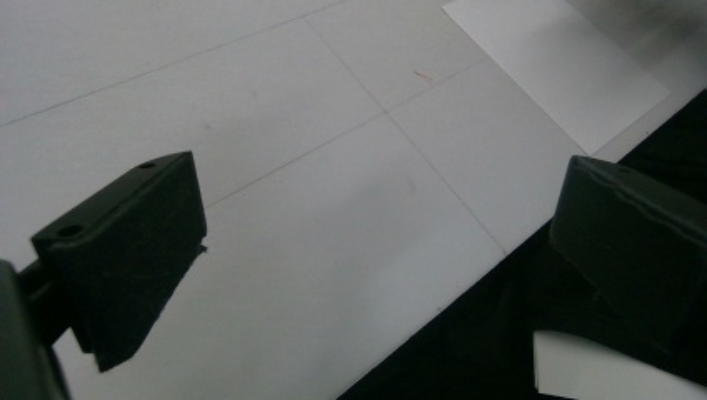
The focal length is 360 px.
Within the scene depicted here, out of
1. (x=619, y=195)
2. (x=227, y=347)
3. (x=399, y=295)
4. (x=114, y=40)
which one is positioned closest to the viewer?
(x=619, y=195)

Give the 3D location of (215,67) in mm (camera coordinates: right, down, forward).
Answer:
(-82, -79, 215)

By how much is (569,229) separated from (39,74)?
25.8cm

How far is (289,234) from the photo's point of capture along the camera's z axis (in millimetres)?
180

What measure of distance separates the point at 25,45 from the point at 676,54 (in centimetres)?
45.0

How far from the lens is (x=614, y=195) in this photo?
7.4cm

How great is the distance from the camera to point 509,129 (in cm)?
23.0

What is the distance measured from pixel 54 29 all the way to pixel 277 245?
0.608ft

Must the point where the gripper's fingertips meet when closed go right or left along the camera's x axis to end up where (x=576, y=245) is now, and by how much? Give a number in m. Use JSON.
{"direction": "right", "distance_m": 0.048}

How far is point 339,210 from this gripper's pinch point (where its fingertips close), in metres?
0.083

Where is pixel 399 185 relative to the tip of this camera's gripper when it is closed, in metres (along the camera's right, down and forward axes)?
(0.021, -0.003, 0.093)

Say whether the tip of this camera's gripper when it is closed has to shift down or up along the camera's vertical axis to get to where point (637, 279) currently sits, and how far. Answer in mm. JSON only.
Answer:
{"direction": "down", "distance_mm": 20}

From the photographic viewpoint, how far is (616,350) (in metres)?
0.204

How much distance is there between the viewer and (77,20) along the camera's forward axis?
213mm

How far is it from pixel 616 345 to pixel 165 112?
0.934ft

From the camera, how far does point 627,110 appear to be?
25.4 cm

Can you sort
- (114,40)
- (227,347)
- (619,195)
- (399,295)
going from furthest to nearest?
(114,40) → (399,295) → (227,347) → (619,195)

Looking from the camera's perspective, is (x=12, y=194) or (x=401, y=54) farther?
(x=401, y=54)

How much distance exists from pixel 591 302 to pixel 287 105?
213 mm

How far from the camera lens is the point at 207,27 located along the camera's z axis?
0.227m

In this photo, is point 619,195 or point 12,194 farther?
point 12,194

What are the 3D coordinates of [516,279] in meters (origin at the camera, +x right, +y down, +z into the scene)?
(0.091, 0.044, 0.203)

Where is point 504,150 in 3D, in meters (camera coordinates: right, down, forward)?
(0.093, -0.031, 0.223)

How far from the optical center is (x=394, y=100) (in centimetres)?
22.5

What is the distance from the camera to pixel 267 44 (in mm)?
228

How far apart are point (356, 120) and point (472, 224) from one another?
0.089 metres

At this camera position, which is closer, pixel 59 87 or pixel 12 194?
pixel 12 194
